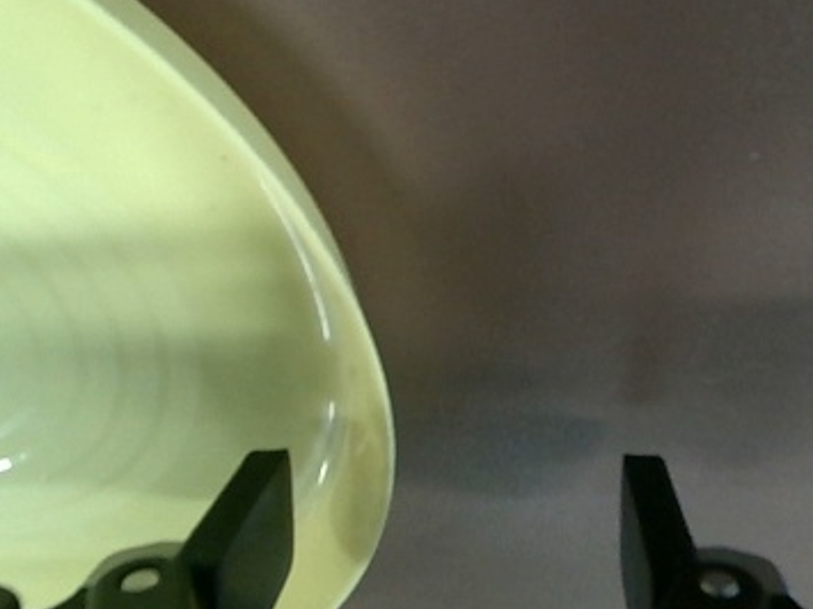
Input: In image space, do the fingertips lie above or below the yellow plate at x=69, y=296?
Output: below
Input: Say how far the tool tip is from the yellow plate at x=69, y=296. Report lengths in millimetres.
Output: 77 mm
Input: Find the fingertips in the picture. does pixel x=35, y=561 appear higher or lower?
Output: lower
